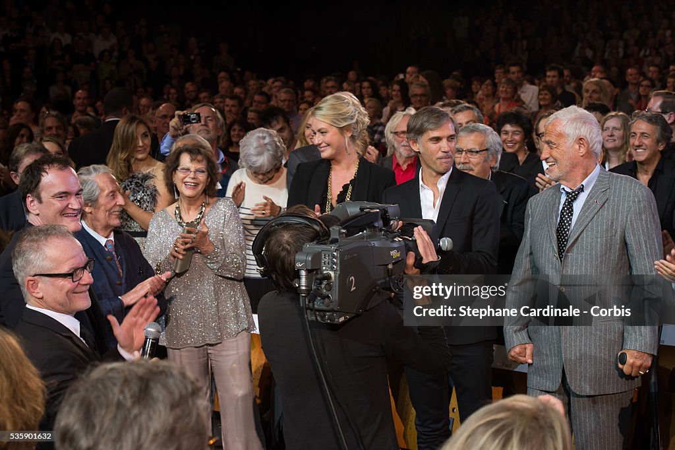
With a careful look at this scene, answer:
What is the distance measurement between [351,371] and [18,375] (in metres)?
0.99

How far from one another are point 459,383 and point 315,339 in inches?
51.1

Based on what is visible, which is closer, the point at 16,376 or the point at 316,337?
the point at 16,376

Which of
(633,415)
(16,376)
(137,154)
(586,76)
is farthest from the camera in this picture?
(586,76)

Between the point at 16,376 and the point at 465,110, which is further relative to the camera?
the point at 465,110

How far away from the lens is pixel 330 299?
2.35m

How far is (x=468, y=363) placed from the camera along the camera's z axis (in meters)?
3.54

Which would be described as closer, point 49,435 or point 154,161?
point 49,435

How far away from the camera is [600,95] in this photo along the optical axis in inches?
311

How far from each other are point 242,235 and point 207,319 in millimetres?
460

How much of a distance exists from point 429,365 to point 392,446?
28 cm

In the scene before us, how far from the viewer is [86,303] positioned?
2738mm

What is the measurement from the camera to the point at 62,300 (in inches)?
105

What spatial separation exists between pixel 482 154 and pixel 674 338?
143cm

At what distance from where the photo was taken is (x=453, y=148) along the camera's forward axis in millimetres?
3654

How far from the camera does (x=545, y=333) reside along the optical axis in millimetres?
3293

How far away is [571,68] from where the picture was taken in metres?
11.7

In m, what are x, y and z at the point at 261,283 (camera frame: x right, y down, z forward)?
(-0.47, 0.36, 5.01)

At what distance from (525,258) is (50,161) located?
2108 millimetres

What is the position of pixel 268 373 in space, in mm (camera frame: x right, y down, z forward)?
(-397, 857, 4652)

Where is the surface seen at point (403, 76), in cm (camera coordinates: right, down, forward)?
(95, -213, 1159)

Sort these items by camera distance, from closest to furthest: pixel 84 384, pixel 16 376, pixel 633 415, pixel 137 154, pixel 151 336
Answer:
pixel 84 384 → pixel 16 376 → pixel 151 336 → pixel 633 415 → pixel 137 154

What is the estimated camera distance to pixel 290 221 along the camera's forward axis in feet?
8.24
